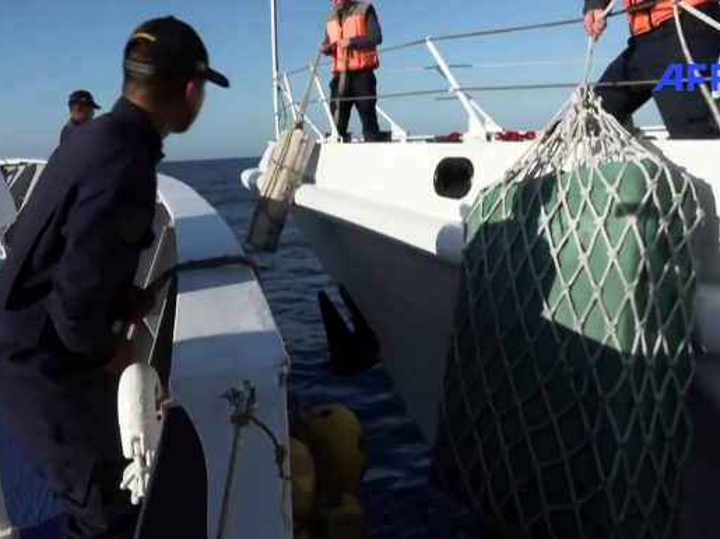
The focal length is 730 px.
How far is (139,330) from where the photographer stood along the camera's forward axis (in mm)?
2562

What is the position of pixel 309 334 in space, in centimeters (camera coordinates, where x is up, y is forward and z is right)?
(-68, 767, -53)

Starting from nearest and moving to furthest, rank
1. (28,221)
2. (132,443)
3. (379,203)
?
(132,443) < (28,221) < (379,203)

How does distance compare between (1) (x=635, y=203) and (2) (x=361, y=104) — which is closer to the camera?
(1) (x=635, y=203)

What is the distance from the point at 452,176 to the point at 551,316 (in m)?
1.39

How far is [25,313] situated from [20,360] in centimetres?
11

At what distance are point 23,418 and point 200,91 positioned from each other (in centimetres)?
88

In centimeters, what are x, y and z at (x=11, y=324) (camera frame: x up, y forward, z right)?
(-13, 165, -79)

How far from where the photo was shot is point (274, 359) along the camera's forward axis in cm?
114

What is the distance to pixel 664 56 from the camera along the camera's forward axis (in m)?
2.82

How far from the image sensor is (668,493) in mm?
2138

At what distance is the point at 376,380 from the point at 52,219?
15.8 feet

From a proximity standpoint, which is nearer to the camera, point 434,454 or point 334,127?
point 434,454

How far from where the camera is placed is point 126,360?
5.84 feet

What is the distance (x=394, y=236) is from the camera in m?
3.17

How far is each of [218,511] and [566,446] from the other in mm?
1415

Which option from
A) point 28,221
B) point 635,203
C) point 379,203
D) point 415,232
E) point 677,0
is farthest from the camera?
point 379,203

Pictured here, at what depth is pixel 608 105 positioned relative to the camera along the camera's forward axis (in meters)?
3.06

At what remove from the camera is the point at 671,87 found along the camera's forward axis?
109 inches

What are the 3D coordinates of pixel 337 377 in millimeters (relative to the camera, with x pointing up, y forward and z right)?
(-915, 6174, -189)

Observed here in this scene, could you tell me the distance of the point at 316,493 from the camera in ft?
6.00

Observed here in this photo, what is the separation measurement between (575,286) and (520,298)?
19 centimetres

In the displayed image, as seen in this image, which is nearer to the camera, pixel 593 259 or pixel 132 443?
pixel 132 443
